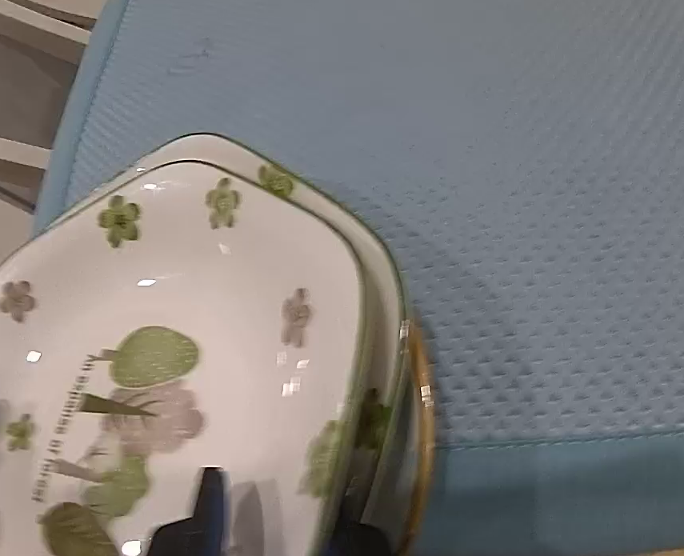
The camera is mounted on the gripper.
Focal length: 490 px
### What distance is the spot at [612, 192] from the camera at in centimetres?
about 16.1 cm

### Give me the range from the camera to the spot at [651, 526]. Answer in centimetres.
about 11.7 cm

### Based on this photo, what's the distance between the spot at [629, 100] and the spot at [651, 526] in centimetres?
about 15.7 cm

